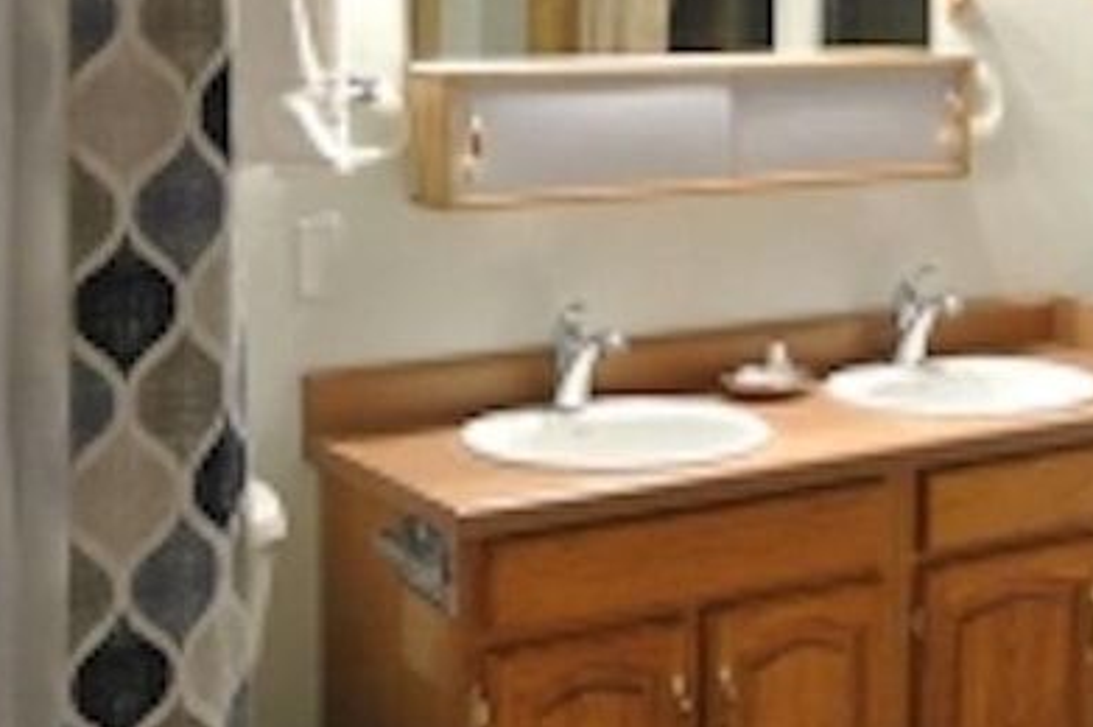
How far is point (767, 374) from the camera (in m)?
3.468
